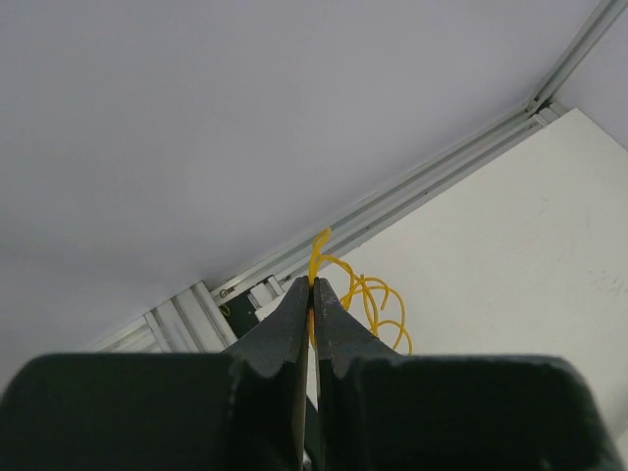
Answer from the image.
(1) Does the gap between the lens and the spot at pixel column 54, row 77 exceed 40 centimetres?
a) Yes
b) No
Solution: b)
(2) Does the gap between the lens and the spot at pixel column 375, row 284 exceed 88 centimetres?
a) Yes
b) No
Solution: b)
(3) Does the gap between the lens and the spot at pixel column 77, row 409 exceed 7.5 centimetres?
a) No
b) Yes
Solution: a)
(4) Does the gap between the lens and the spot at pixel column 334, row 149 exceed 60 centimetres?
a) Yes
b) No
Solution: b)
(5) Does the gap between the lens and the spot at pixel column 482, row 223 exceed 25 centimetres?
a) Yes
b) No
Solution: a)
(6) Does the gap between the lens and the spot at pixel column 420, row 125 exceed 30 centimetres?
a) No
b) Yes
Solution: b)
